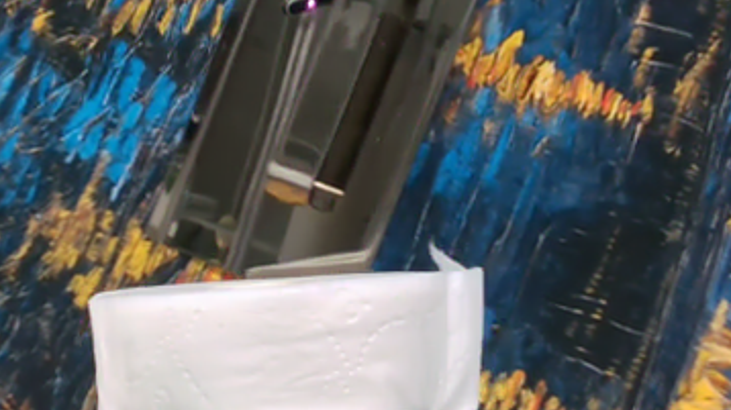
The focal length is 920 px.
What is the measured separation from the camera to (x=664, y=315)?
0.42 m

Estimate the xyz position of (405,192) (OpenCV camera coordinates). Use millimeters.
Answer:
(18, -6, 422)

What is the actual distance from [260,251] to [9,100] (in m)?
0.14

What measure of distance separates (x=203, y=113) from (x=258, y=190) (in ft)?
0.14

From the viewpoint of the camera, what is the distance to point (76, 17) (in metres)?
0.42

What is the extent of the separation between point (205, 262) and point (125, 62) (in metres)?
0.10

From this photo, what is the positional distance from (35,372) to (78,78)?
137 millimetres

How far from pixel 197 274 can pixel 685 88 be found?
9.21 inches

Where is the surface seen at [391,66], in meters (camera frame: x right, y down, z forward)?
(0.011, -0.062, 0.414)

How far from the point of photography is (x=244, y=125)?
41.7 centimetres

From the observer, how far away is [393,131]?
0.42m

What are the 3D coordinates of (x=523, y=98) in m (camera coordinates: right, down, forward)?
(0.071, -0.048, 0.424)

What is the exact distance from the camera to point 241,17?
41.7 cm

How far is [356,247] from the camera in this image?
1.372ft

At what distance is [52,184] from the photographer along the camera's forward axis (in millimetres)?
415

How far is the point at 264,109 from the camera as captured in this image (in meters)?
0.42

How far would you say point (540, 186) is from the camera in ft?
1.39

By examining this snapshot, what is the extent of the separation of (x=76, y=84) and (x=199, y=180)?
72mm
